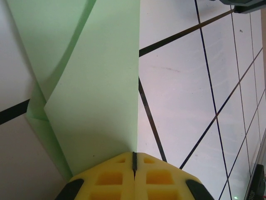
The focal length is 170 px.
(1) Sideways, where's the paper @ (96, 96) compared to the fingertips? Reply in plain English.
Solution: The side-to-side move that centers the gripper on the paper @ (96, 96) is 0.019 m left.
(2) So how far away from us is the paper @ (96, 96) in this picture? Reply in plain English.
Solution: The camera sees the paper @ (96, 96) at a depth of 0.080 m.
